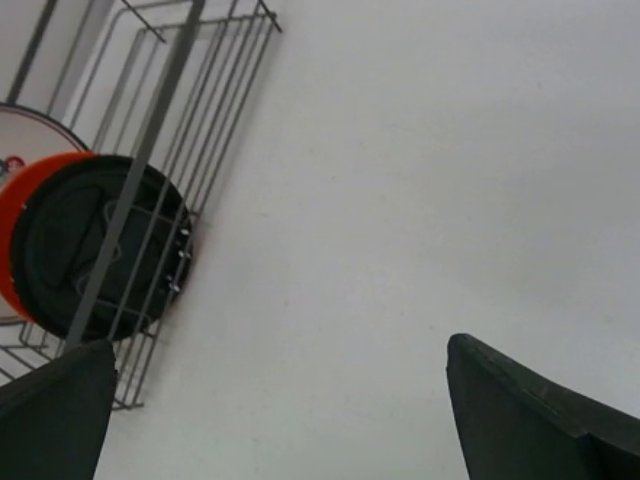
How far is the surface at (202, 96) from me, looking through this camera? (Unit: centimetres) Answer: Around 55.9 centimetres.
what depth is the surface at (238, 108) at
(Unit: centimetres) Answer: The camera is 52.3 centimetres from the surface at (238, 108).
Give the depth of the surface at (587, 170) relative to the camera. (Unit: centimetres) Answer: Around 33.6 centimetres.
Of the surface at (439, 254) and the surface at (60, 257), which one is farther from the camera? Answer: The surface at (60, 257) is the more distant one.
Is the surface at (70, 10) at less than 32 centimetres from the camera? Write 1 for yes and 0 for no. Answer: 0
